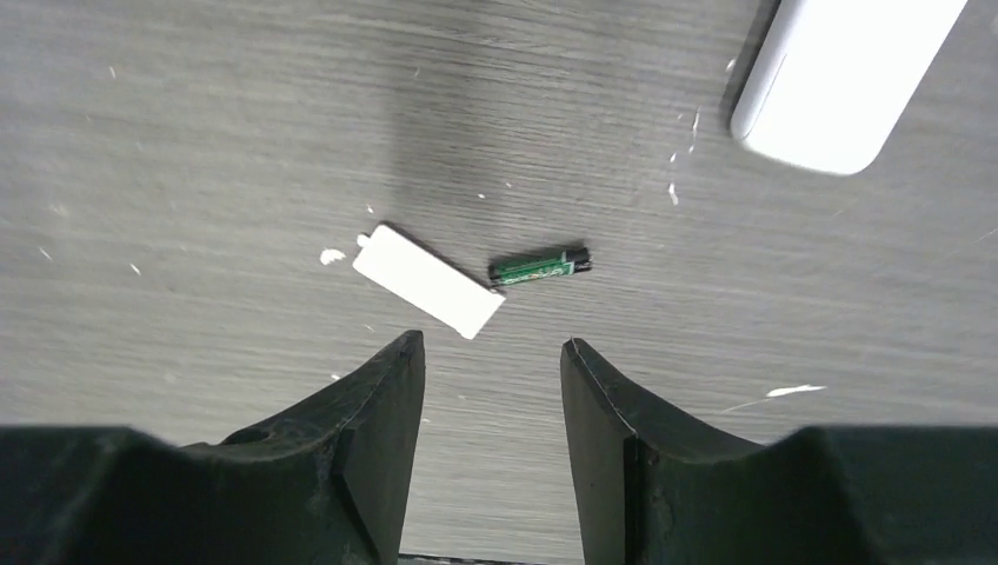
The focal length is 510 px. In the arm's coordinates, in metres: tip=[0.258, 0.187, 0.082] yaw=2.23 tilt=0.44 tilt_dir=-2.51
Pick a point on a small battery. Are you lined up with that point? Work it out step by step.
Small battery: at (511, 273)
Going straight down, the gripper lands at: (492, 250)
Gap right in the picture: about 0.008 m
Gap up in the picture: about -0.010 m
Picture right, in the arm's axes = (cos(yaw), sin(yaw)) = (cos(2.23), sin(2.23)) = (-0.612, 0.790)
Picture up, in the arm's axes = (-sin(yaw), cos(yaw)) = (-0.790, -0.612)
Move = gap right * picture right + gap up * picture up = 0.008 * (-0.612, 0.790) + (-0.010) * (-0.790, -0.612) = (0.003, 0.012) m
Target = tip + move = (0.258, 0.187) + (0.003, 0.012) = (0.261, 0.199) m
Distance to move = sqrt(0.003^2 + 0.012^2) = 0.012 m
Lined up (within 0.02 m)? 0.012 < 0.02, so yes
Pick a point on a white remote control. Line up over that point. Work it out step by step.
White remote control: at (850, 50)
Going straight down, the gripper lands at: (492, 250)
Gap right in the picture: about 0.118 m
Gap up in the picture: about 0.078 m
Picture right, in the arm's axes = (cos(yaw), sin(yaw)) = (cos(2.23), sin(2.23)) = (-0.612, 0.790)
Picture up, in the arm's axes = (-sin(yaw), cos(yaw)) = (-0.790, -0.612)
Move = gap right * picture right + gap up * picture up = 0.118 * (-0.612, 0.790) + 0.078 * (-0.790, -0.612) = (-0.134, 0.045) m
Target = tip + move = (0.258, 0.187) + (-0.134, 0.045) = (0.124, 0.232) m
Distance to move = sqrt((-0.134)^2 + 0.045^2) = 0.141 m
Already lined up (within 0.02 m)? 0.141 >= 0.02, so no
